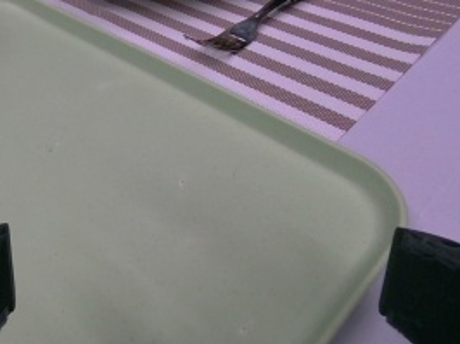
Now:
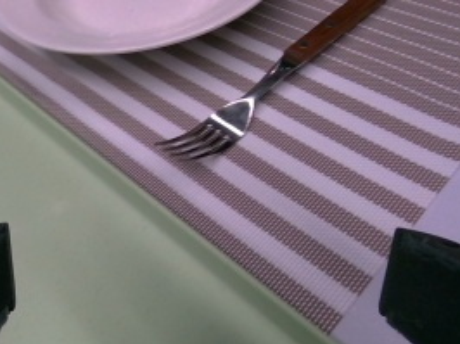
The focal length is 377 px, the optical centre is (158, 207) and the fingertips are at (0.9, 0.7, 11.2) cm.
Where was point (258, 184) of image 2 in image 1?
[263, 70]
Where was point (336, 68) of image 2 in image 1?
[322, 4]
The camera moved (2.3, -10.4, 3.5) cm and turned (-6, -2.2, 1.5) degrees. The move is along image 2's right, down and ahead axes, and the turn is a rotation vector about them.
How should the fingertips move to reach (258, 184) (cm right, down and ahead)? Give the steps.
In image 1: (263, 70)
Lens distortion: small
With the camera's turn undone = (263, 70) rotated by (6, 2.2, -1.5) degrees = (280, 18)
Parallax in y = 18 - 184 = -166 px
Pixels from centre = 18 - 207 = -189 px
Depth = (focal length * move down - pixels from centre * move ahead) / parallax = (377 * (-10.4) - (-189) * 3.5) / (-166) = (-3920.8 - (-661.5)) / (-166) = -3259.3 / (-166) = 19.6 cm
Right of the camera = (x - centre x) * depth / focal length = (258 - 158) * 19.6 / 377 = 5.2 cm
Down from the camera = (y - centre y) * depth / focal length = (184 - 207) * 19.6 / 377 = -1.2 cm
Offset = (right, down, depth) - fingertips = (5.2, -1.2, 19.6) - (0.9, 0.7, 11.2) = (4.3, -1.9, 8.4) cm
Between the fingers? no
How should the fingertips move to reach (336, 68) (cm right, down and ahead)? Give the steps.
In image 1: (322, 4)
Lens distortion: small
With the camera's turn undone = (322, 4) rotated by (6, 2.2, -1.5) degrees = (345, -60)
Parallax in y = -60 - 68 = -128 px
Pixels from centre = -60 - 207 = -267 px
Depth = (focal length * move down - pixels from centre * move ahead) / parallax = (377 * (-10.4) - (-267) * 3.5) / (-128) = (-3920.8 - (-934.5)) / (-128) = -2986.3 / (-128) = 23.3 cm
Right of the camera = (x - centre x) * depth / focal length = (336 - 158) * 23.3 / 377 = 11.0 cm
Down from the camera = (y - centre y) * depth / focal length = (68 - 207) * 23.3 / 377 = -8.6 cm
Offset = (right, down, depth) - fingertips = (11.0, -8.6, 23.3) - (0.9, 0.7, 11.2) = (10.1, -9.3, 12.1) cm
Between the fingers? no
